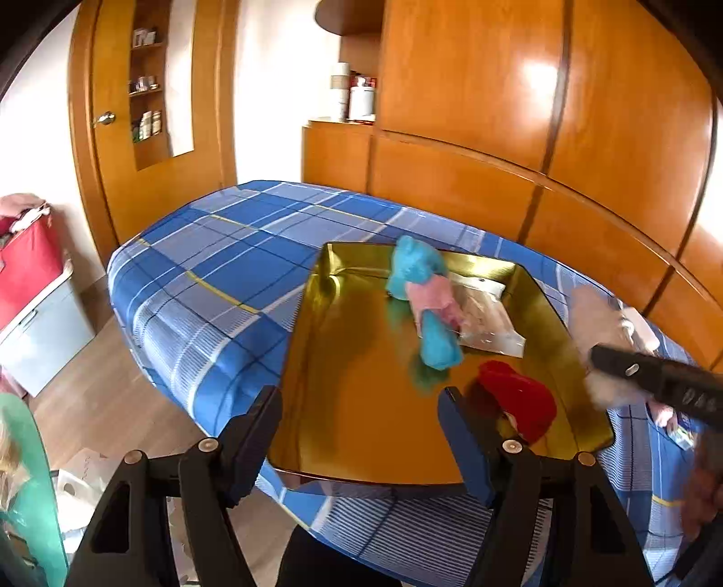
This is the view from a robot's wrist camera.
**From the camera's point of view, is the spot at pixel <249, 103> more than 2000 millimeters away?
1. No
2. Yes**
1

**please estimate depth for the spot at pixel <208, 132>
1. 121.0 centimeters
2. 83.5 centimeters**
1

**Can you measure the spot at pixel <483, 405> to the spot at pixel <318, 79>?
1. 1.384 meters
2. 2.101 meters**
1

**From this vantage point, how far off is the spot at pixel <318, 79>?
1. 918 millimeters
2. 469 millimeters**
1

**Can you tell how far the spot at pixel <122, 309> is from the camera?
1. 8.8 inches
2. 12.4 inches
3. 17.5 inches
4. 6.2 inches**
2

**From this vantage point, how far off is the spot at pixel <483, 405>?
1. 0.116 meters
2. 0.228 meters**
2

